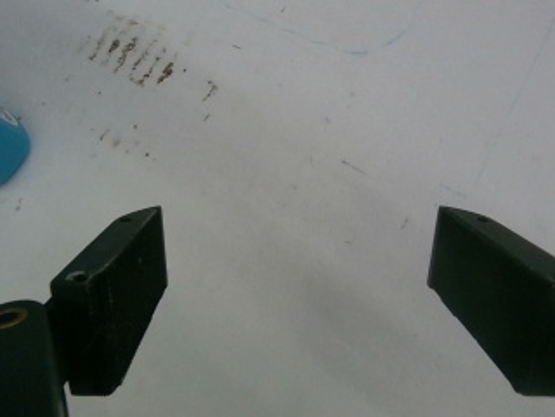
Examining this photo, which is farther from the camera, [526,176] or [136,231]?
[526,176]

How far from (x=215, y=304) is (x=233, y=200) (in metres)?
0.055

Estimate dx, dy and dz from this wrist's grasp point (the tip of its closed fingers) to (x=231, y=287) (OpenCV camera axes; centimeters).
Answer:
(-2.8, 3.4, 7.8)

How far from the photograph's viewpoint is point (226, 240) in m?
0.198

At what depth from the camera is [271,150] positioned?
0.693 ft

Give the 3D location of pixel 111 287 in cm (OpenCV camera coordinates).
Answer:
(-3.1, 1.5, 7.0)

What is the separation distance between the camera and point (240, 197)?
0.672ft

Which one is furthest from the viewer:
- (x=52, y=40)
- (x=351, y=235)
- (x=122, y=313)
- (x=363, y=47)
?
(x=52, y=40)

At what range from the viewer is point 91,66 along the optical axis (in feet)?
0.788

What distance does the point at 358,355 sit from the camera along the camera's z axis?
17.7 cm

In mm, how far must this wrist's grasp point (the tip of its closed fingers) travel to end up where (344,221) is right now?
89

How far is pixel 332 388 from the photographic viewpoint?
17.4 cm

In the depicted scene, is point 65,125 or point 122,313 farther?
point 65,125

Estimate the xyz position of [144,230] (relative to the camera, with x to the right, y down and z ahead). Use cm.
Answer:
(-3.1, 0.5, 8.7)

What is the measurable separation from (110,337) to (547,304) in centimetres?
7.9

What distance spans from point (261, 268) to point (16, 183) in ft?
0.519

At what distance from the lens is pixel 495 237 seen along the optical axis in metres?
0.082

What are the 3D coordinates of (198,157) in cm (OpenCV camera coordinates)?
(-4.5, -2.9, 21.4)

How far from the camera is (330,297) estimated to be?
18.5 centimetres

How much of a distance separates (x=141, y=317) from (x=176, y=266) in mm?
115

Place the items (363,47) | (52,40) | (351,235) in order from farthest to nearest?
1. (52,40)
2. (363,47)
3. (351,235)

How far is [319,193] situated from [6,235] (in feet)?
0.595

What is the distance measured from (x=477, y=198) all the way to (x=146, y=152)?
0.596ft

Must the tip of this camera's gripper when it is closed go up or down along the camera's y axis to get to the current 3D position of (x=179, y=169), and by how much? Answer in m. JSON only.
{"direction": "up", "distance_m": 0.029}

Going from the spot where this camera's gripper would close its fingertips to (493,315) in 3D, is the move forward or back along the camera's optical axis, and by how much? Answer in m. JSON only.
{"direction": "back", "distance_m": 0.032}

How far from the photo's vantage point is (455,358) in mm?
173

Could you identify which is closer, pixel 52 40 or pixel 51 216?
pixel 51 216
